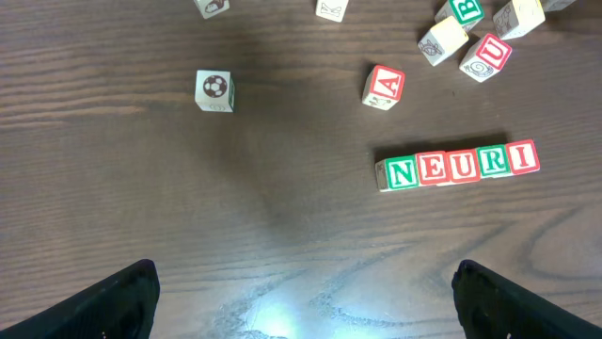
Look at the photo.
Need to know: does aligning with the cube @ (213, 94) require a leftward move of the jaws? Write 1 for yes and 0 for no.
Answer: 1
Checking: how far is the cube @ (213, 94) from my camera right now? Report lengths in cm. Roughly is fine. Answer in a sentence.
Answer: The distance from the camera to the cube @ (213, 94) is 28 centimetres.
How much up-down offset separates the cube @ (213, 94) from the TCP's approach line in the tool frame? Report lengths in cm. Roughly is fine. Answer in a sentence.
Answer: For the arm to point straight at the cube @ (213, 94), its up/down shift in the gripper's own frame is 1 centimetre up.
